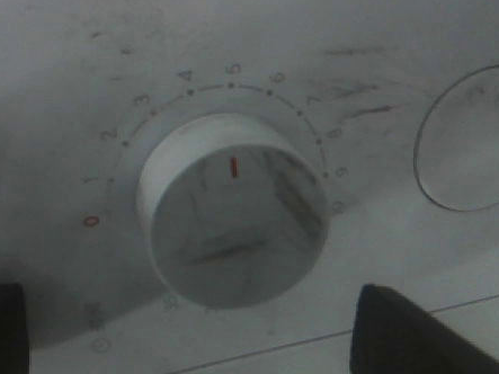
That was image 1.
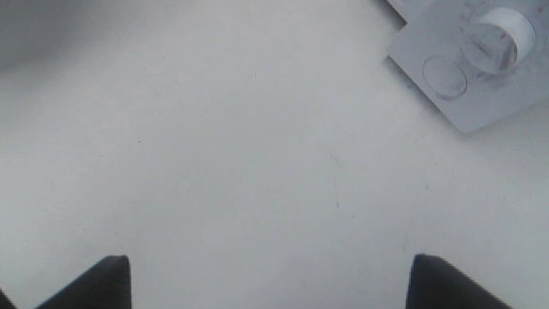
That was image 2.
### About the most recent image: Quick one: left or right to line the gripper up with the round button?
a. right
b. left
a

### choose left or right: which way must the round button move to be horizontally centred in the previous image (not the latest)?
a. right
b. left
b

